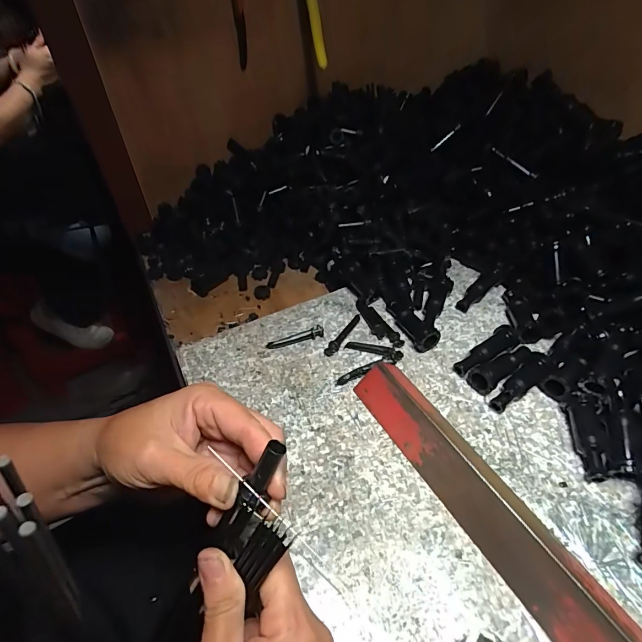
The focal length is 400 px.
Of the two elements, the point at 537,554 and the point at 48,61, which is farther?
the point at 48,61

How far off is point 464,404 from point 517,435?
0.149ft

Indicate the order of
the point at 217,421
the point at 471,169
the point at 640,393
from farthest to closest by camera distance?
1. the point at 471,169
2. the point at 640,393
3. the point at 217,421

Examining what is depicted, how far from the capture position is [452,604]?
0.253m

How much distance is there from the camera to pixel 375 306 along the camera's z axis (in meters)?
0.444

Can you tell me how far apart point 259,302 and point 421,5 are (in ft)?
1.587

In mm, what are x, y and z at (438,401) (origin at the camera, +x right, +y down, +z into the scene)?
(103, 72, 358)

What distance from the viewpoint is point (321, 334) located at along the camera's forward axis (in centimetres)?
41.2

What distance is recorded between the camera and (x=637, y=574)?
266mm

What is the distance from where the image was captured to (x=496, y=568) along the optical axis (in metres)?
0.266

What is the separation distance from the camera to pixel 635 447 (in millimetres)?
303

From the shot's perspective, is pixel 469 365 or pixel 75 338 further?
pixel 75 338

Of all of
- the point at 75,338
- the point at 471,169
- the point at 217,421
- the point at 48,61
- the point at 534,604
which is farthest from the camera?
the point at 75,338

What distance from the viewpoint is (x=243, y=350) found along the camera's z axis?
0.402 metres

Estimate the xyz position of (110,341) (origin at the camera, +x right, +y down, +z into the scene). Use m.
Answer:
(-0.705, 0.073, 1.304)

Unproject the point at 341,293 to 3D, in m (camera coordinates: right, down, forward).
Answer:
(0.023, -0.029, 0.458)

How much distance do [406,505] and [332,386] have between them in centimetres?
11.9

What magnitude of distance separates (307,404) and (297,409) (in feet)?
0.034

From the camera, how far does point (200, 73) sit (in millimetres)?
538

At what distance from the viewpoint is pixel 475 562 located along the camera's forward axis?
269 millimetres

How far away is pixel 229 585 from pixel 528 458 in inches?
9.65

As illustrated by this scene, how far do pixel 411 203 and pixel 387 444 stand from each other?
1.015ft

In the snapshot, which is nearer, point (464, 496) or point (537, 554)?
point (537, 554)
